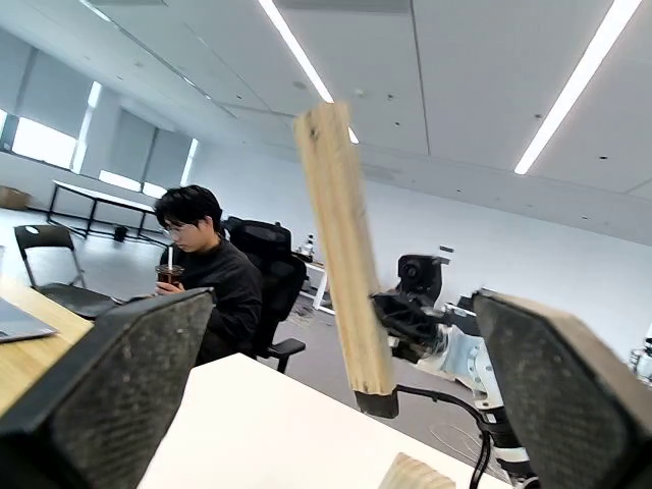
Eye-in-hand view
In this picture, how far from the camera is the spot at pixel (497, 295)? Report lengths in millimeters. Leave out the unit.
83
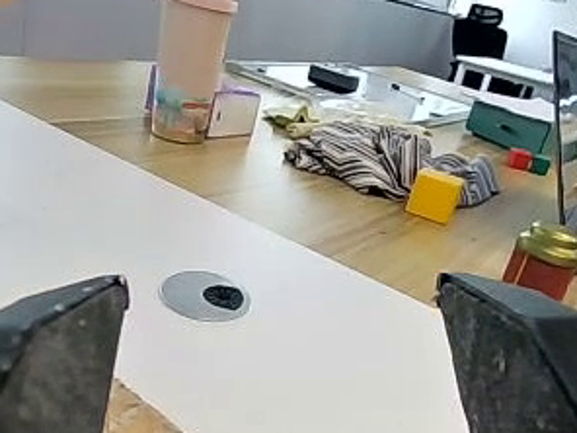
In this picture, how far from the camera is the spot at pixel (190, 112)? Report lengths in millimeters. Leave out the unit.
720
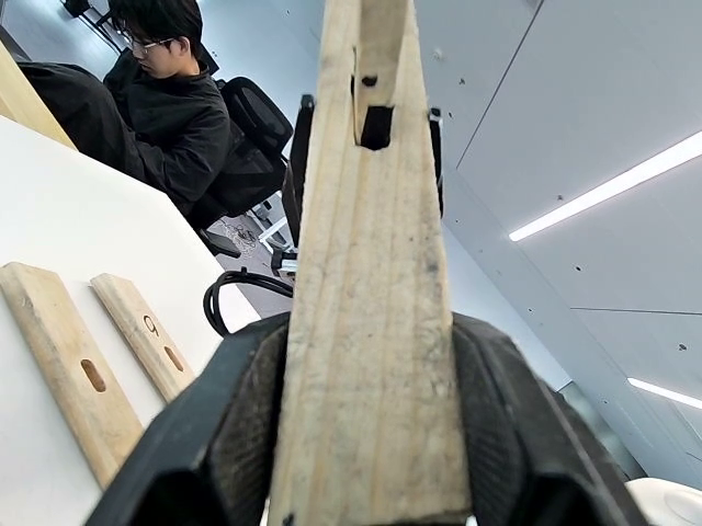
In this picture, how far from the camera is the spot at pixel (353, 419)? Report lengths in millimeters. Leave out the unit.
70
